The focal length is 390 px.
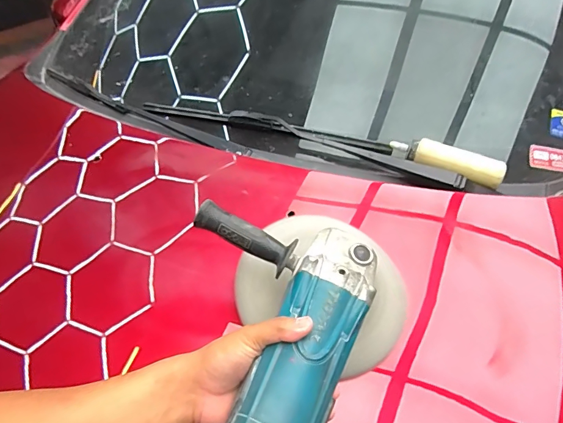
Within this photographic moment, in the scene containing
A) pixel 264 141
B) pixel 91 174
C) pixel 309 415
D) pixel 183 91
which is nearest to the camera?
pixel 309 415

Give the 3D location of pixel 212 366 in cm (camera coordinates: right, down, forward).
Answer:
(-6.4, 14.3, 36.3)

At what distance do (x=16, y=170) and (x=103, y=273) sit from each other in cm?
52.1

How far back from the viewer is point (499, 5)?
61.00 inches

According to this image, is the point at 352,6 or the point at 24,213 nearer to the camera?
the point at 352,6

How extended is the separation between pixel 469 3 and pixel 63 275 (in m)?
2.008

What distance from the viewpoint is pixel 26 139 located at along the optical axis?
1.261 metres

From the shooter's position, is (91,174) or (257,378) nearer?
(257,378)

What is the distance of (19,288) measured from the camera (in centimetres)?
152.6

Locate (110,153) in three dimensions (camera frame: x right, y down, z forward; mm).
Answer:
(-904, -309, 2087)

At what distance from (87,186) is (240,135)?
5.471 feet

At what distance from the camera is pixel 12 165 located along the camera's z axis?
1341 millimetres

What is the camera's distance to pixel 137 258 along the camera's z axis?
5.359ft

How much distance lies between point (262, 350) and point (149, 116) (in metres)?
0.673

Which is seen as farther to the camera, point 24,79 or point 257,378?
point 24,79

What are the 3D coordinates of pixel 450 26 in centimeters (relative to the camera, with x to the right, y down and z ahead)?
(73.6, -80.2, 171.1)

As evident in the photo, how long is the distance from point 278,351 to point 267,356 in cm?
1.1

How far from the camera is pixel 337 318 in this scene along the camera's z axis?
382mm

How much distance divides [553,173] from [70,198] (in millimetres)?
2221

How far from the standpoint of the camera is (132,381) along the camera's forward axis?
356mm

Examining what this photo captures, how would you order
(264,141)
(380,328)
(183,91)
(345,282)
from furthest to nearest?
(183,91) > (264,141) > (380,328) > (345,282)

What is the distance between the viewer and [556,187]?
2.396ft

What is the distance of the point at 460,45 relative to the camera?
172.4cm
